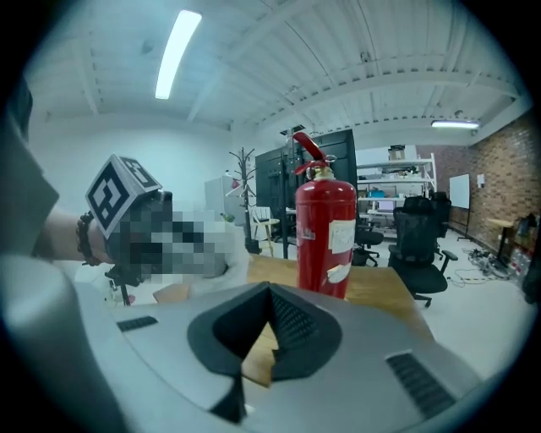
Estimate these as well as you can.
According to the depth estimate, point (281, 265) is 2.2 feet from the camera.
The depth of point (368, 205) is 8.8 feet.
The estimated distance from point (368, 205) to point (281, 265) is 10.4 feet.
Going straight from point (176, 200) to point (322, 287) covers 7.7 feet.
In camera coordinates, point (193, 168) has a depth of 6.6 feet.
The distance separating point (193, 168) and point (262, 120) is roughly 6.1 feet.
